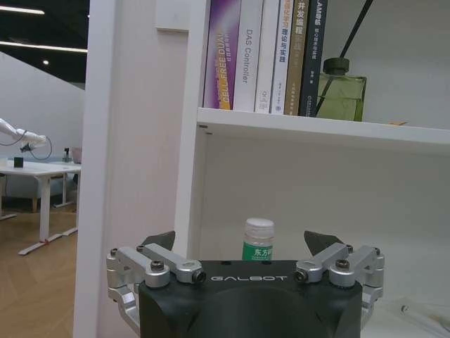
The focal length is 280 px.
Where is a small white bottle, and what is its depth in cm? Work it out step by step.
Position in the image: (257, 240)
Opposite edges: (244, 239), (272, 240)
Apparent size = √((272 − 244)² + (240 − 239)²) = 28 px
Actual size ≈ 3.8 cm
Distance = focal length × actual size / apparent size = 280 × 3.8 / 28 = 38.0 cm
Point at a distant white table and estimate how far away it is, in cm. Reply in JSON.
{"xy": [35, 172], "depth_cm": 254.9}
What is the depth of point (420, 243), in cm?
59.5
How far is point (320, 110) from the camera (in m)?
0.46
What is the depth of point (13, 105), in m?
3.71
